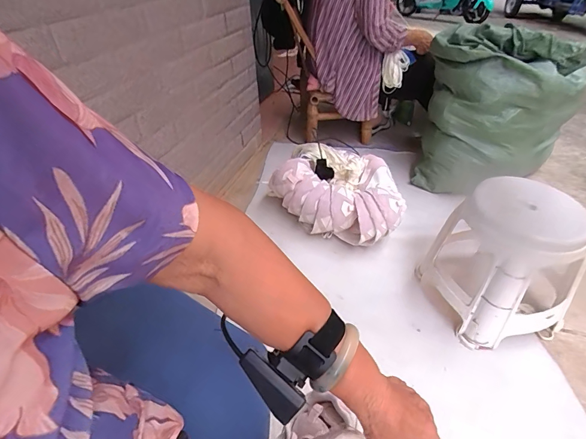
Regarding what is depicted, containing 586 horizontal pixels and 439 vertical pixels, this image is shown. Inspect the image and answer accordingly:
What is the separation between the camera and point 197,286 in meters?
0.30

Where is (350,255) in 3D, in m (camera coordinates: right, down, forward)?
(0.176, 0.109, 1.055)

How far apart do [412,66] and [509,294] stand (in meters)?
1.02

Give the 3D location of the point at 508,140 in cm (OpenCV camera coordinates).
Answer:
(69.9, -25.7, 108.4)

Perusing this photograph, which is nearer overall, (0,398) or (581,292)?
(0,398)

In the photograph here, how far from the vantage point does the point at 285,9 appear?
4.062 feet

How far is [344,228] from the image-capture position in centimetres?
102.8

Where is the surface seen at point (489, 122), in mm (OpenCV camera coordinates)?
(625, -309, 1069)

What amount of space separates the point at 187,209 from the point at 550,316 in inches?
33.83

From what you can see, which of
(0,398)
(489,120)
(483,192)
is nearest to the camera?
(0,398)

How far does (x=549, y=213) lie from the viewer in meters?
0.70

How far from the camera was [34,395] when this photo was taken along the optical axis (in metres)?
0.16

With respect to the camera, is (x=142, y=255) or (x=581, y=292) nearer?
(x=142, y=255)

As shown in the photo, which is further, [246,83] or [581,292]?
[246,83]

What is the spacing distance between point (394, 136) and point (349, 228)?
2.643 ft

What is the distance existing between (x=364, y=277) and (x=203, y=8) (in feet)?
2.77

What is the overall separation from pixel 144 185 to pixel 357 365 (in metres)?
0.23

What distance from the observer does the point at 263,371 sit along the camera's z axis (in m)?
0.32

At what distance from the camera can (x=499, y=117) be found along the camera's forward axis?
105.5 centimetres

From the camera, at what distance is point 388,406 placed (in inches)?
12.25

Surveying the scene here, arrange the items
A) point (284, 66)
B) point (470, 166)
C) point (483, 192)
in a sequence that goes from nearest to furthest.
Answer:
point (483, 192) < point (470, 166) < point (284, 66)

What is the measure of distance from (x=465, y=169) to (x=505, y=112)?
23.2 cm

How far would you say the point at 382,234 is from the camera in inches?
38.75
